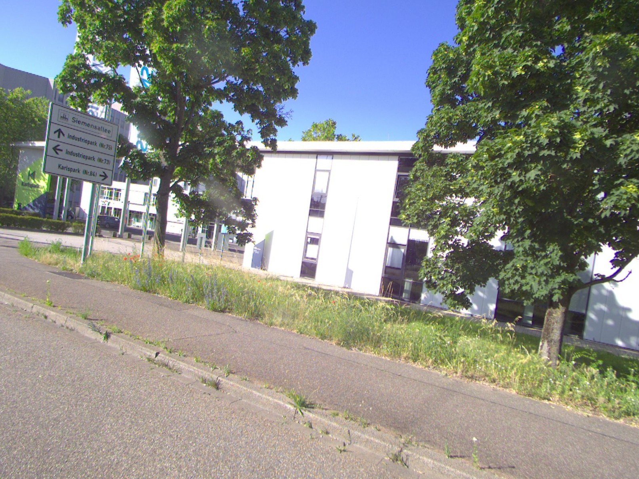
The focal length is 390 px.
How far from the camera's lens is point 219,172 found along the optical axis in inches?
605

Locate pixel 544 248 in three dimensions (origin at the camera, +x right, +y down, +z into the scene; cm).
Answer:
(359, 15, 634)

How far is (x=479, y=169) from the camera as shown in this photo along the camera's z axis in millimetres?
5686

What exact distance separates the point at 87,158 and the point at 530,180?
1108cm

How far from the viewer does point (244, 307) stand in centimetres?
773

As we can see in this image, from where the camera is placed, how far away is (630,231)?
240 inches

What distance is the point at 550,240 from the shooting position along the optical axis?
21.5 ft

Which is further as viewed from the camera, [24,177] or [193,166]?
[24,177]

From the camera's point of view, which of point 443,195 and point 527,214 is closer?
point 527,214

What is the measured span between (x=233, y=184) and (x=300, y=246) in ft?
30.1

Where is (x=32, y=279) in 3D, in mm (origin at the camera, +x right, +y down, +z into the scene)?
(-6266, 844, 8450)

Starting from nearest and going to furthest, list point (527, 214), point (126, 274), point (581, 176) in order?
1. point (527, 214)
2. point (581, 176)
3. point (126, 274)

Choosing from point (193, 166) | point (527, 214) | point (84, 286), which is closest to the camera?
point (527, 214)

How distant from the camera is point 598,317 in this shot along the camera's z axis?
17.1 m

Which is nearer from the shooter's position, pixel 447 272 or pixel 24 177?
pixel 447 272

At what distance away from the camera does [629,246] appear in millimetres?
7646

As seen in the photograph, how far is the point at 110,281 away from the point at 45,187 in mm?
43613

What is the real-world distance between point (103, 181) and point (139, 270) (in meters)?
3.92

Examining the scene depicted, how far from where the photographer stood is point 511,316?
2153 cm

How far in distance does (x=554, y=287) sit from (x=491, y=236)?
254 cm

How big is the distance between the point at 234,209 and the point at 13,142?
46.4 meters

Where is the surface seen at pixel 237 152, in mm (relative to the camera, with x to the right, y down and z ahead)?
(-2624, -2676, 12615)

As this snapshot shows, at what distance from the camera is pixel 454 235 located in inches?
339
